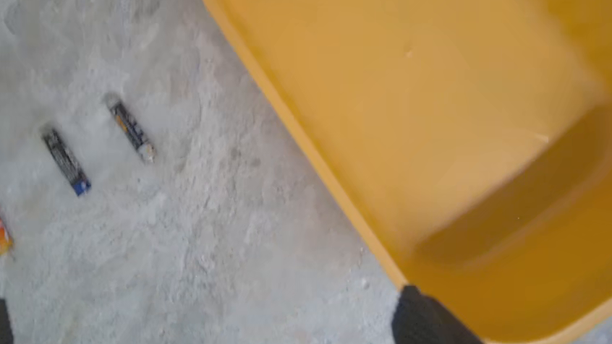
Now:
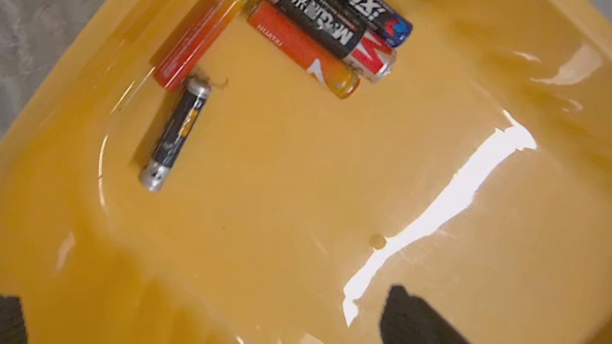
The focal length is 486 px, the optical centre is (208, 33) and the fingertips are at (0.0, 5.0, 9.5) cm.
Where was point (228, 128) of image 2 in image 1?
out of view
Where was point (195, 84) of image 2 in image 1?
out of view
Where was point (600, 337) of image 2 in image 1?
[555, 145]
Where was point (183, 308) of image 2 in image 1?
[274, 71]
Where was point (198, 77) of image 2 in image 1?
out of view
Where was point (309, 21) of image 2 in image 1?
out of view
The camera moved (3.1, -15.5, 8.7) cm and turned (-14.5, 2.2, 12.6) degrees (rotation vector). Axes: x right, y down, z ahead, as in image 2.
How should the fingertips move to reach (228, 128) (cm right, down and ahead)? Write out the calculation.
Same point in image 1: out of view, so can't triangulate
Depth ≈ 17.8 cm
Right of the camera ≈ 0.8 cm
Down from the camera ≈ 3.3 cm
From the fingertips = (right, down, depth) - fingertips = (0.8, 3.3, 17.8) - (0.0, 5.0, 9.5) = (0.8, -1.7, 8.3) cm
Between the fingers? no
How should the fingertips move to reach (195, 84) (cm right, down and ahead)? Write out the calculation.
Same point in image 1: out of view, so can't triangulate
Depth ≈ 17.1 cm
Right of the camera = (x - centre x) * depth / focal length = (195 - 208) * 17.1 / 486 = -0.5 cm
Down from the camera = (y - centre y) * depth / focal length = (84 - 33) * 17.1 / 486 = 1.8 cm
From the fingertips = (right, down, depth) - fingertips = (-0.5, 1.8, 17.1) - (0.0, 5.0, 9.5) = (-0.5, -3.2, 7.6) cm
Between the fingers? no
